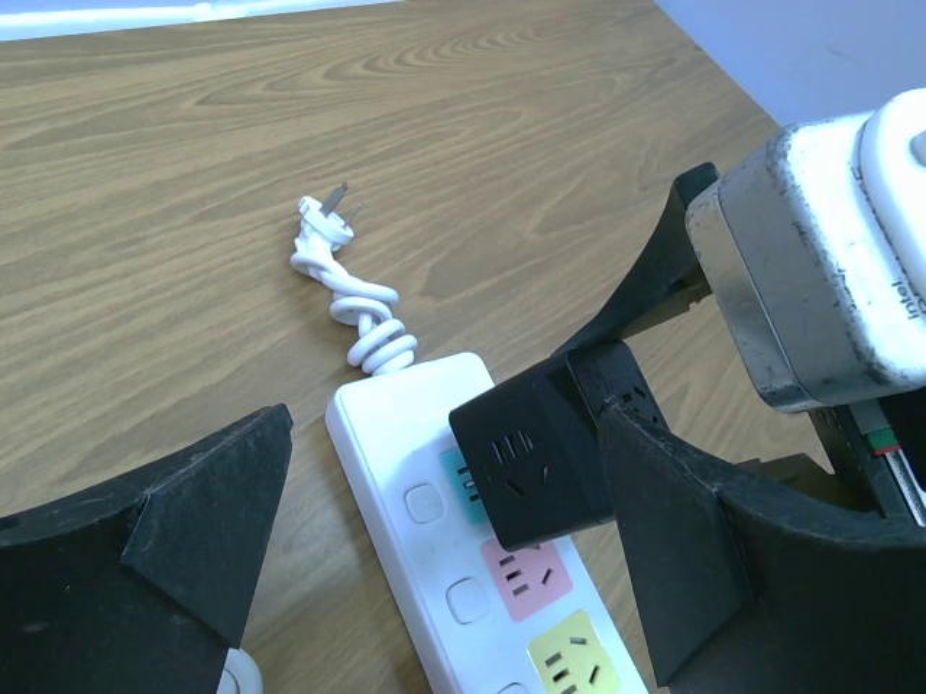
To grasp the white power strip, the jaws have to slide right.
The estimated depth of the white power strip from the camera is twenty-two centimetres.
